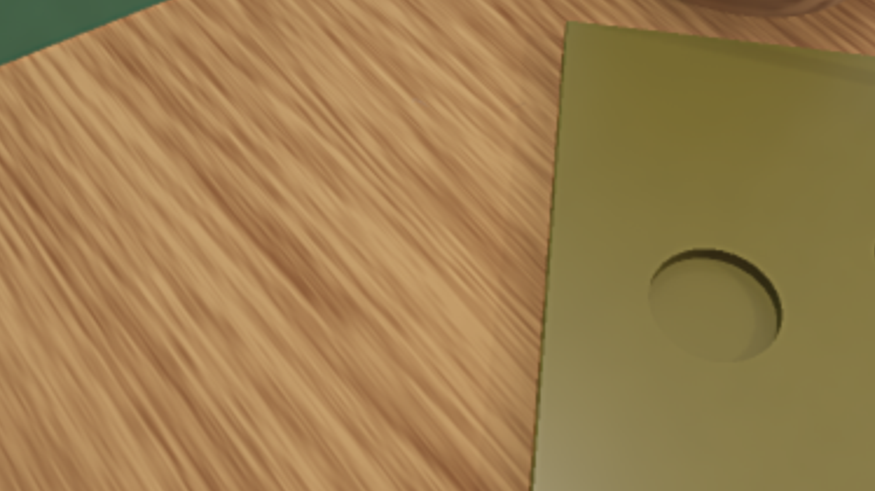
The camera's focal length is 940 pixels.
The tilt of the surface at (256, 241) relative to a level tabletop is 0 degrees.
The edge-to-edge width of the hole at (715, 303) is 34 mm.
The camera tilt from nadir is 36 degrees.
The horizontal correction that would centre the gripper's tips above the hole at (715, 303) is 113 mm.
